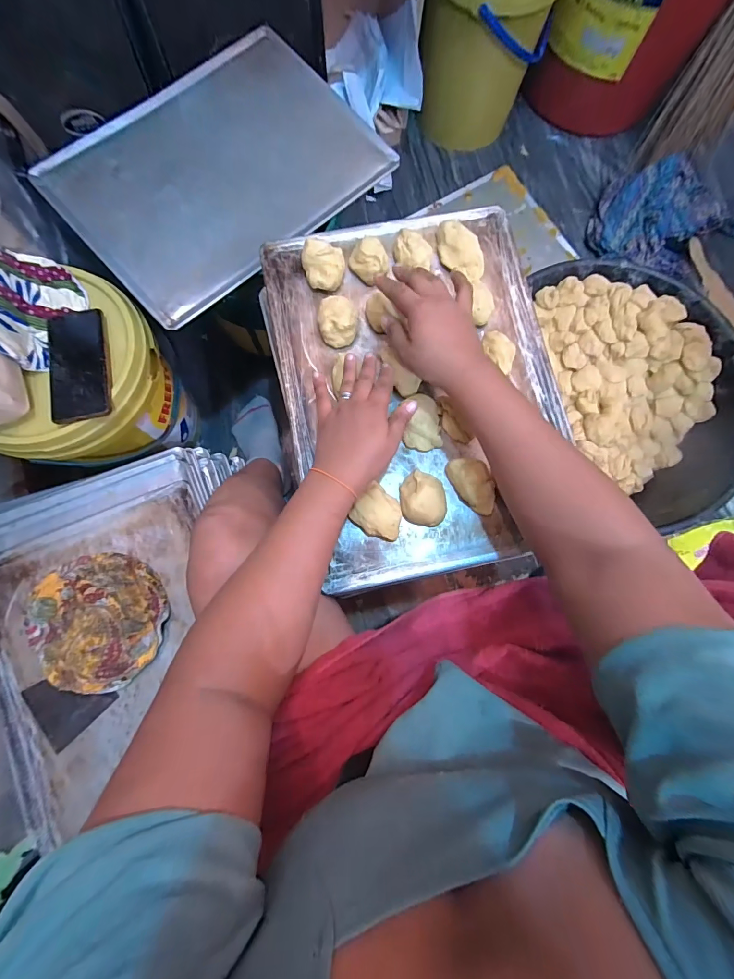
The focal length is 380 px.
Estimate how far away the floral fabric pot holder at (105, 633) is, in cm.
54.3
